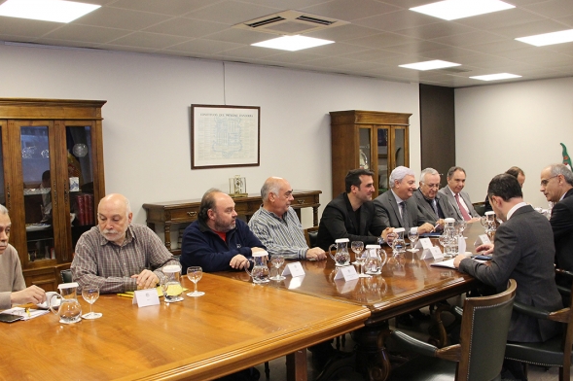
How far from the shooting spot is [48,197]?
5.05m

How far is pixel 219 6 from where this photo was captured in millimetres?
4197

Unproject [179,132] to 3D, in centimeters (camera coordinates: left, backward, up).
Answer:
(121, -633, 65)

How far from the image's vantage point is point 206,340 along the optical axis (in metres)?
1.98

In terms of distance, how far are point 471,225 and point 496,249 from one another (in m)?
2.52

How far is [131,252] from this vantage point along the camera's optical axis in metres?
3.19

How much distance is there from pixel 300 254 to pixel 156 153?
3.02 m

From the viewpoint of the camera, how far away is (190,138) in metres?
6.41

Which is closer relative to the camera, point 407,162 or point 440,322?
point 440,322

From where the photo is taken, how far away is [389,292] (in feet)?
8.94

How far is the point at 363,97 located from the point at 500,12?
3.92m

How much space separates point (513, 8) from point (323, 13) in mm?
1532

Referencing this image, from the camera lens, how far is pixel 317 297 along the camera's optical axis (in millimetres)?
2577

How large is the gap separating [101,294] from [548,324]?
7.55 ft

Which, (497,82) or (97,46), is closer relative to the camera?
(97,46)

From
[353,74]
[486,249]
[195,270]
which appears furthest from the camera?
[353,74]

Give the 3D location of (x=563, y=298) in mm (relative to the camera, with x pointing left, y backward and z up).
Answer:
(-1805, -3634, -706)

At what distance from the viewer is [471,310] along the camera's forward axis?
224 cm

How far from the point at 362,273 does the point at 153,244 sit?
1226mm

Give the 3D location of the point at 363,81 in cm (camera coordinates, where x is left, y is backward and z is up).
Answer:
(-116, -851, 166)

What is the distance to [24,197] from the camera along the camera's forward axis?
490 centimetres

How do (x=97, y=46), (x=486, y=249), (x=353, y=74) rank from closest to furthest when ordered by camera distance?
(x=486, y=249), (x=97, y=46), (x=353, y=74)
